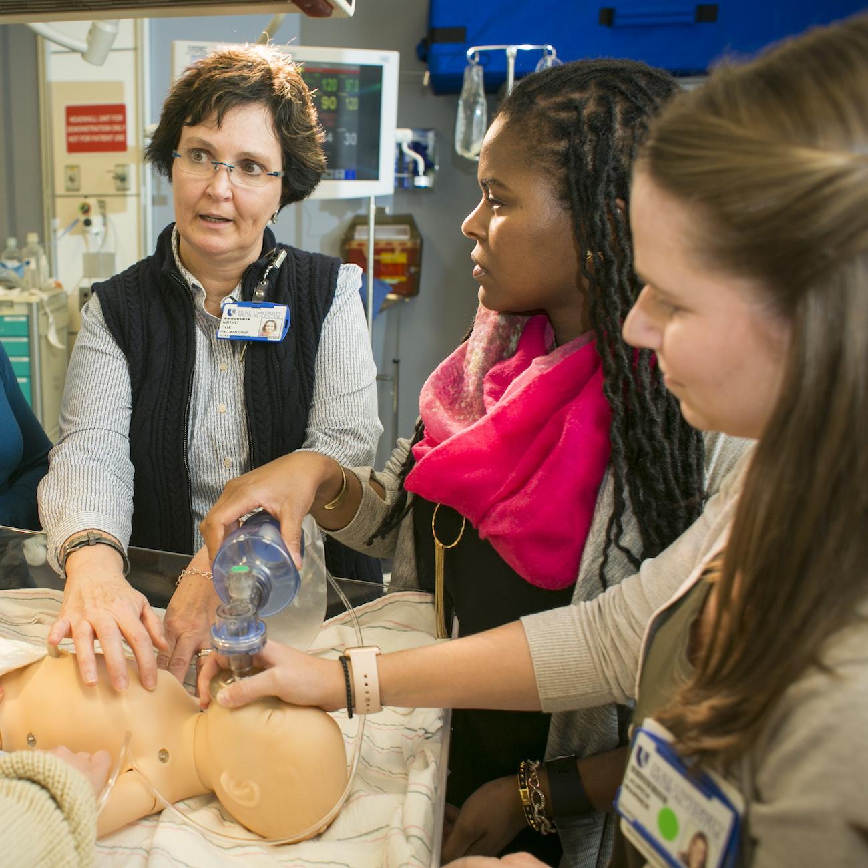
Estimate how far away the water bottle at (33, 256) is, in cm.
387.9
